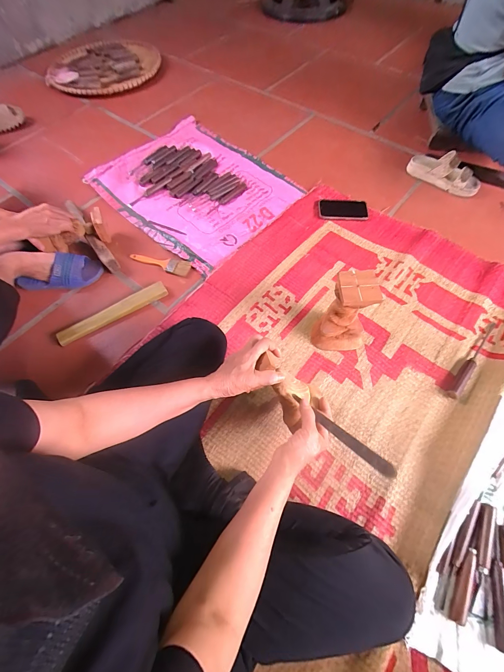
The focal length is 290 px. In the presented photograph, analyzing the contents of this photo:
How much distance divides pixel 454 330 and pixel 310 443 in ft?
1.658

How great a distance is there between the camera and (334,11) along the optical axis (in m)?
1.349

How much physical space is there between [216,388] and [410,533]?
1.462 feet

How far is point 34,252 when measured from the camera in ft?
2.352

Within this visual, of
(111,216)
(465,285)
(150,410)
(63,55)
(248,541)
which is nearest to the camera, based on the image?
(248,541)

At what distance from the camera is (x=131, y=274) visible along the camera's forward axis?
2.632 feet

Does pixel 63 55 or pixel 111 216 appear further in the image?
pixel 63 55

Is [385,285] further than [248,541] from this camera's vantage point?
Yes

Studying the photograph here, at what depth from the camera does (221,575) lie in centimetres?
34.9

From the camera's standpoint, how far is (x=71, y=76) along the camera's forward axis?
108.1 centimetres

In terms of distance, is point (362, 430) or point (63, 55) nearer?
point (362, 430)

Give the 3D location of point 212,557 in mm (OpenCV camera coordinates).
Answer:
(-50, 280, 368)

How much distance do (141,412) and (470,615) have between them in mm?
627

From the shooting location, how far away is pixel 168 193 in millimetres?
907

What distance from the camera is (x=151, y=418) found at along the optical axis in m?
0.433

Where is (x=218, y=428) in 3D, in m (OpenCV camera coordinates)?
(-0.072, 0.198, 0.627)

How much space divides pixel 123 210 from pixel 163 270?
10.33 inches

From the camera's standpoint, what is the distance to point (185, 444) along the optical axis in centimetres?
51.8

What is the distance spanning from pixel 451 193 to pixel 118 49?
4.321 feet

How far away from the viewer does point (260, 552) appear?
376 millimetres

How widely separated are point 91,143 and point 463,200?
4.068 feet

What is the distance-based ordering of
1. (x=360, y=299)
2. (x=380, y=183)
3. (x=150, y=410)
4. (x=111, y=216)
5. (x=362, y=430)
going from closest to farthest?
(x=150, y=410), (x=360, y=299), (x=362, y=430), (x=111, y=216), (x=380, y=183)

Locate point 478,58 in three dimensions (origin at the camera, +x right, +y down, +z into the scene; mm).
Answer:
(619, -760, 798)
